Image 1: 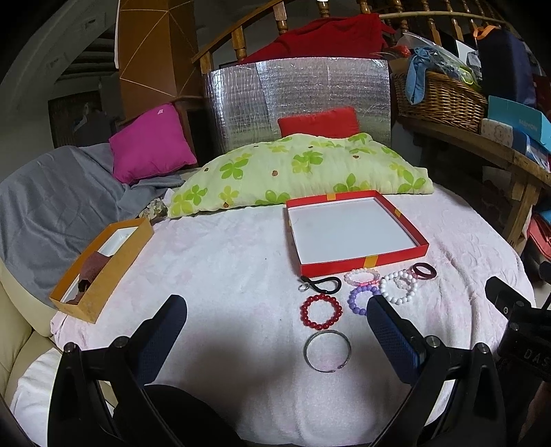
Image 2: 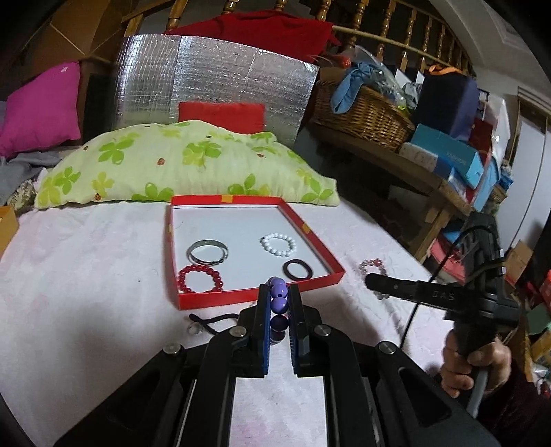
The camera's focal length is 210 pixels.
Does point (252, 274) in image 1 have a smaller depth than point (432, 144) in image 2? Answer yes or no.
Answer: yes
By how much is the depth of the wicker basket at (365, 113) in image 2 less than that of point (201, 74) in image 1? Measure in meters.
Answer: 0.272
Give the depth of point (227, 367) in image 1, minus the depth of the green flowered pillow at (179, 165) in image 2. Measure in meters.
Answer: -0.184
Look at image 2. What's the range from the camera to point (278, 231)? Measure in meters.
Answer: 0.435
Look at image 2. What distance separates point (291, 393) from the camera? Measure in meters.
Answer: 0.182
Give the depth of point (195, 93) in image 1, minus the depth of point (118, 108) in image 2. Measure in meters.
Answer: 0.269
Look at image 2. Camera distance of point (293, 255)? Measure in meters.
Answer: 0.383
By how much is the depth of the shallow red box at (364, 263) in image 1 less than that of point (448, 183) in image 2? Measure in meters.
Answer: 0.102
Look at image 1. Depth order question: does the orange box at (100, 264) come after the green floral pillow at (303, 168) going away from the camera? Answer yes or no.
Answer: no
